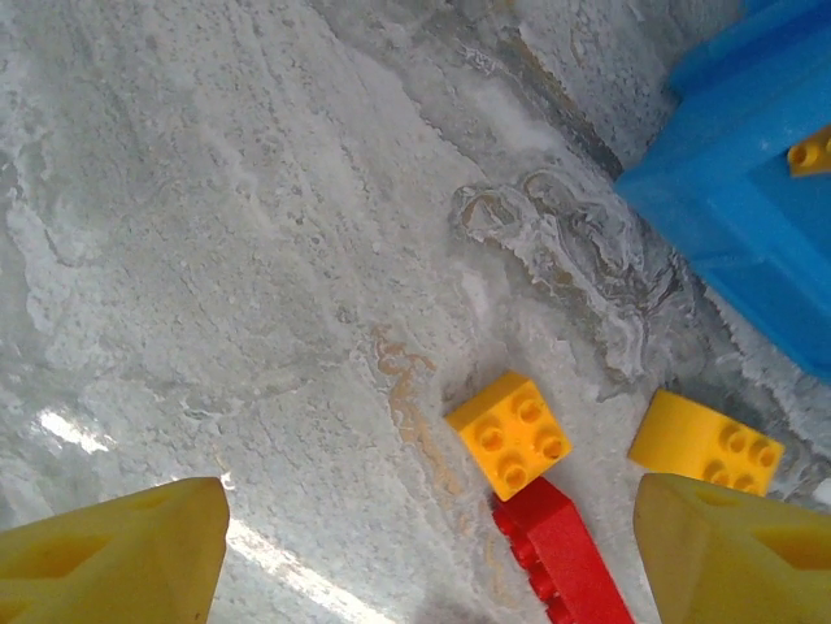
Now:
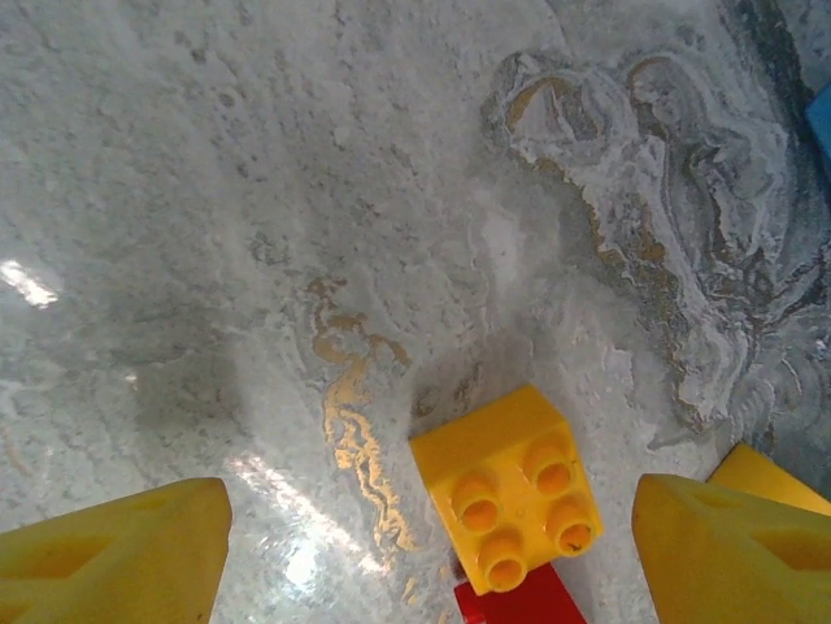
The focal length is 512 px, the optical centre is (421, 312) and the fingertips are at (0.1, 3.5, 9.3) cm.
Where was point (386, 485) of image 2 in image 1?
[435, 450]
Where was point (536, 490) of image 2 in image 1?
[523, 423]
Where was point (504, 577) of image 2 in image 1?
[516, 482]
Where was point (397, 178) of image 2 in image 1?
[410, 264]
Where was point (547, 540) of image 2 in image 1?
[536, 453]
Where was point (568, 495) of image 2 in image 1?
[544, 426]
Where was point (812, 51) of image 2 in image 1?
[624, 153]
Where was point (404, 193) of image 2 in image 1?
[415, 271]
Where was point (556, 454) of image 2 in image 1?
[530, 399]
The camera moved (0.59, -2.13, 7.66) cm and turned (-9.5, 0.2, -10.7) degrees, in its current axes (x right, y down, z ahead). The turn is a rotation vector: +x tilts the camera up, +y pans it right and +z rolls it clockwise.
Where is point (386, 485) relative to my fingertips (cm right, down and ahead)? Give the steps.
In image 1: (435, 450)
Lens distortion: small
With the camera's turn undone = (435, 450) rotated by (9.5, -0.2, 10.7) degrees = (416, 363)
Parallax in y = 363 − 485 = -122 px
Pixels from centre = 363 − 312 = 51 px
Depth = (focal length × move down − pixels from centre × move ahead) ÷ parallax = (512 × (-2.13) − 51 × 7.66) ÷ (-122) = (-1090.56 − 390.66) ÷ (-122) = -1481.22 ÷ (-122) = 12.1 cm
Right of the camera = (x − centre x) × depth ÷ focal length = (386 − 421) × 12.1 ÷ 512 = -0.8 cm
Down from the camera = (y − centre y) × depth ÷ focal length = (485 − 312) × 12.1 ÷ 512 = 4.1 cm
From the fingertips = (right, down, depth) − fingertips = (-0.8, 4.1, 12.1) − (0.1, 3.5, 9.3) = (-0.9, 0.6, 2.8) cm
Between the fingers? no
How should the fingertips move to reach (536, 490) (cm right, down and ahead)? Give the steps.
In image 1: (523, 423)
Lens distortion: small
With the camera's turn undone = (523, 423) rotated by (9.5, -0.2, 10.7) degrees = (505, 353)
Parallax in y = 353 − 490 = -137 px
Pixels from centre = 353 − 312 = 41 px
Depth = (focal length × move down − pixels from centre × move ahead) ÷ parallax = (512 × (-2.13) − 41 × 7.66) ÷ (-137) = (-1090.56 − 314.06) ÷ (-137) = -1404.62 ÷ (-137) = 10.3 cm
Right of the camera = (x − centre x) × depth ÷ focal length = (536 − 421) × 10.3 ÷ 512 = 2.3 cm
Down from the camera = (y − centre y) × depth ÷ focal length = (490 − 312) × 10.3 ÷ 512 = 3.6 cm
From the fingertips = (right, down, depth) − fingertips = (2.3, 3.6, 10.3) − (0.1, 3.5, 9.3) = (2.2, 0.1, 1.0) cm
Between the fingers? maybe
